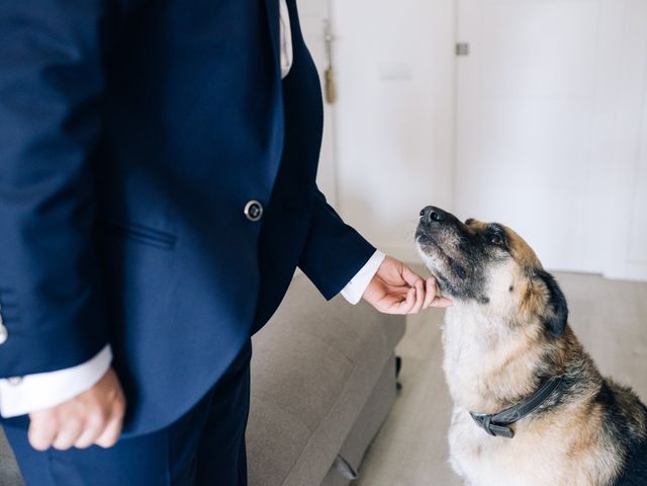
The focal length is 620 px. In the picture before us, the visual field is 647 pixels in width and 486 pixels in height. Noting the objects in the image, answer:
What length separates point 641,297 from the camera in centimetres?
320

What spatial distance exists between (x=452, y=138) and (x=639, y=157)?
0.97 m

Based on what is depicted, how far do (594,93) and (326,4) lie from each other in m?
1.51

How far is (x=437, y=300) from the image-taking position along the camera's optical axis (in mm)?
1187

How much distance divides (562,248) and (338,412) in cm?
237

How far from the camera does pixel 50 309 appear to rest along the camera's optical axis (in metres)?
0.55

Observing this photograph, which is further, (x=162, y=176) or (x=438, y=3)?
(x=438, y=3)

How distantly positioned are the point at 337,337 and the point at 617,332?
5.63 feet

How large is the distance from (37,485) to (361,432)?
52.2 inches

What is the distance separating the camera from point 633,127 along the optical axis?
10.5 ft

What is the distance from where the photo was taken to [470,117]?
346 centimetres

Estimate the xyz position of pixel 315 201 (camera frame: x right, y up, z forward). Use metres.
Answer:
(-0.01, 0.07, 1.01)

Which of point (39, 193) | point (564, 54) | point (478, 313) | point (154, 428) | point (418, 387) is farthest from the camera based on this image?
point (564, 54)

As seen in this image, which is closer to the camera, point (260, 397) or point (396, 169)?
point (260, 397)

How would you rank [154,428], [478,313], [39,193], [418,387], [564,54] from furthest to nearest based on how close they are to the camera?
[564,54], [418,387], [478,313], [154,428], [39,193]

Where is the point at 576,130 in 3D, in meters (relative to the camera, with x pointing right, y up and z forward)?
(1.35, 0.60, 3.29)

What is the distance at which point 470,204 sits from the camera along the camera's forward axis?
361cm

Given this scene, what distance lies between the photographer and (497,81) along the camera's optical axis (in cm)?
335

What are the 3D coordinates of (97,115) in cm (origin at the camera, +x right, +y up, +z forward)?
(-21, 12, 57)

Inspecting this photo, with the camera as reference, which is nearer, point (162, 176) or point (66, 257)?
point (66, 257)

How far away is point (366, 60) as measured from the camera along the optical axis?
3473 mm

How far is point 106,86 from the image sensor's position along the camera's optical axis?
580mm

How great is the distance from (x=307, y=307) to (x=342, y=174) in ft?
6.54
